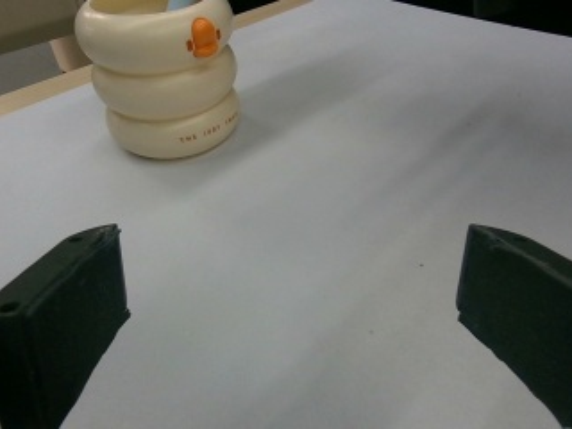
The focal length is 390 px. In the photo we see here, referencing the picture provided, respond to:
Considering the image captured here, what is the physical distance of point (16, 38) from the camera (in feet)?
4.756

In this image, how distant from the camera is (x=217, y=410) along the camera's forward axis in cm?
16.4

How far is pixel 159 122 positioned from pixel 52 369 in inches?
8.76

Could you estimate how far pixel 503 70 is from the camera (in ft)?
1.300

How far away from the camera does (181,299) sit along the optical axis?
0.664 ft

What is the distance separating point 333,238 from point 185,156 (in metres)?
0.125

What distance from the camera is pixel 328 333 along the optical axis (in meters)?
0.191

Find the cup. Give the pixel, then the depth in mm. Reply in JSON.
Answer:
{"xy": [163, 84], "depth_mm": 243}

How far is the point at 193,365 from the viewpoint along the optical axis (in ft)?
0.583

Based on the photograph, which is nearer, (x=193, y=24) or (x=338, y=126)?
(x=193, y=24)

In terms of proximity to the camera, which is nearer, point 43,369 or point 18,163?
point 43,369

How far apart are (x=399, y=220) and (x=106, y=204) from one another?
0.192m

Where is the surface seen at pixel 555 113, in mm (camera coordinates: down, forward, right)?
(-85, 338, 224)

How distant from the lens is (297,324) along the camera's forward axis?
194 millimetres

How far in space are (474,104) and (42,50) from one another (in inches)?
80.10

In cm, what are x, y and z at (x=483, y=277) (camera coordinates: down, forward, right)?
(1.5, 9.2, 4.5)

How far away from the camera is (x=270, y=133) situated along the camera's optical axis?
0.317 metres

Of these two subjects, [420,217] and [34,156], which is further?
[34,156]
